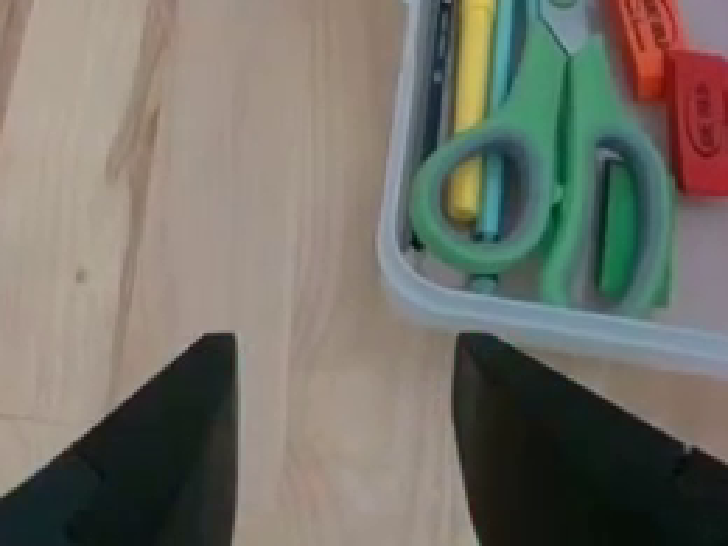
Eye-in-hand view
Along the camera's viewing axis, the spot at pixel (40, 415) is two hundred forty millimetres out.
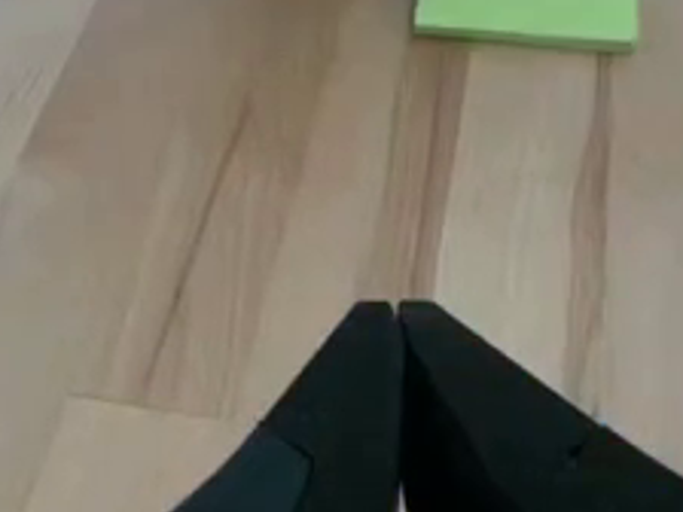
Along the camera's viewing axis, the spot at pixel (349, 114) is three hundred twenty-eight millimetres out.
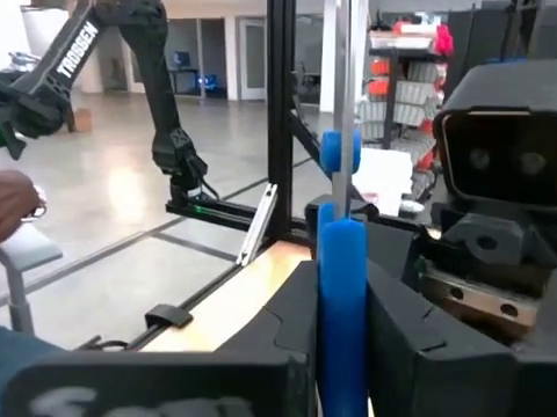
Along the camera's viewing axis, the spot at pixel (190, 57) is five thousand five hundred twenty-three millimetres out.
